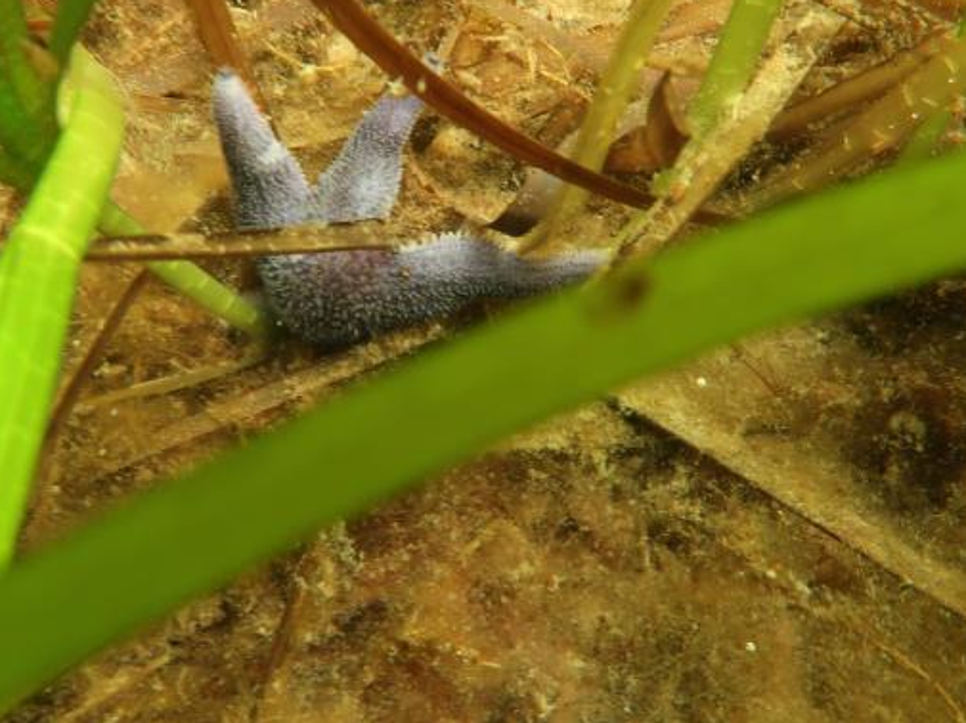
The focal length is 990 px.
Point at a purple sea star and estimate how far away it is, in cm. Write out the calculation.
Pixel: (345, 197)
Edges: (222, 148), (559, 285)
Size in the image = sqrt((559 - 222)^2 + (285 - 148)^2) = 364 px
Physical size ≈ 8.7 cm
Distance from the camera = focal length * physical size / size in the image = 990 * 8.7 / 364 = 23.7 cm
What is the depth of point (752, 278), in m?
0.104
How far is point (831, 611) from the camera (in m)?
0.232
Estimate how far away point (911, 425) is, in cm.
24.7
